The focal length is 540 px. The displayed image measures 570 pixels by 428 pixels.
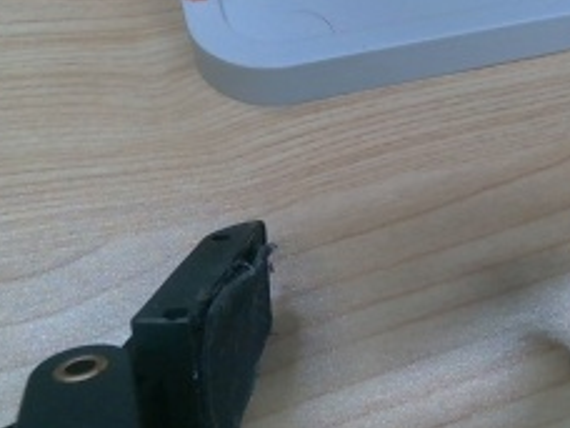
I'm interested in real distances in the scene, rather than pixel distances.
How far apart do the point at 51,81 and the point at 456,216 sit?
0.107 metres

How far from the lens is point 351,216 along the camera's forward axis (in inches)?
4.76

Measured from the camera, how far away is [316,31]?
142mm

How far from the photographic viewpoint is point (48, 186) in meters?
0.132

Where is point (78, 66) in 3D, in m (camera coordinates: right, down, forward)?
(-0.052, -0.038, 0.152)

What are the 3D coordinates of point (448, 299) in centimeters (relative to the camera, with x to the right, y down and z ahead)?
(3.4, 1.8, 10.8)

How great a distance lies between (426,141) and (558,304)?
5.0 cm

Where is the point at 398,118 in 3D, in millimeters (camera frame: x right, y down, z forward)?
(29, -24, 135)

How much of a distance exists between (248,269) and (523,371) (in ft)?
0.190

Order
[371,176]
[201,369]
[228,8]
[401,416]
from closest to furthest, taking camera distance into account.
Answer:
[201,369], [401,416], [371,176], [228,8]

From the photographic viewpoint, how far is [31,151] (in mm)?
138

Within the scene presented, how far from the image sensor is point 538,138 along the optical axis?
12.9 centimetres

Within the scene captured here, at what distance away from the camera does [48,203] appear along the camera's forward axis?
0.129m

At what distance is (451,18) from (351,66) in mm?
31

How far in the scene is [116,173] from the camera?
132mm

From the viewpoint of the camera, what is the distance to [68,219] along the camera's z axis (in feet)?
0.415

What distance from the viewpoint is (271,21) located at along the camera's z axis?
145 millimetres

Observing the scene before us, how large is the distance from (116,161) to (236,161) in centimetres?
2.8

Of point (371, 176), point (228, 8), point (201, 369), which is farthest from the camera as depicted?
point (228, 8)

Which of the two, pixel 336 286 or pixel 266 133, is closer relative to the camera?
pixel 336 286

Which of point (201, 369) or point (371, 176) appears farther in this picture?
point (371, 176)

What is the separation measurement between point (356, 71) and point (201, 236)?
0.184 feet
